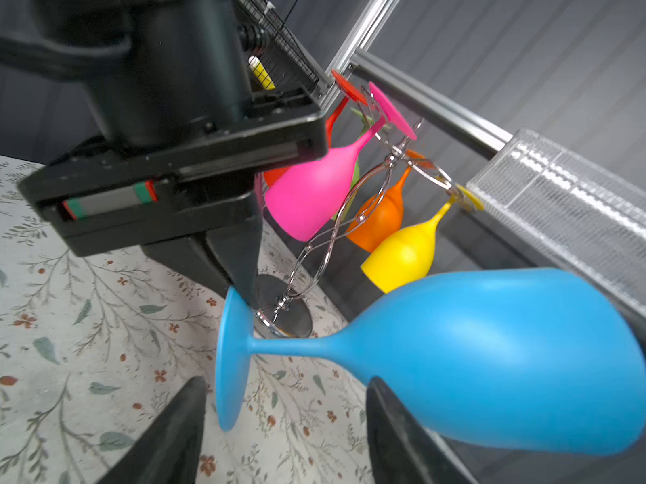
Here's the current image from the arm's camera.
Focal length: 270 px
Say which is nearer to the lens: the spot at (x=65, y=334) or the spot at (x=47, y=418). The spot at (x=47, y=418).
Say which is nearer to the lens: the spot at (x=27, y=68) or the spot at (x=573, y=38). The spot at (x=27, y=68).
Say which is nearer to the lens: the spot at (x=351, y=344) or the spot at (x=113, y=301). The spot at (x=351, y=344).
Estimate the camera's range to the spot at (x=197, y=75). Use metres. Approx. 0.075 m.
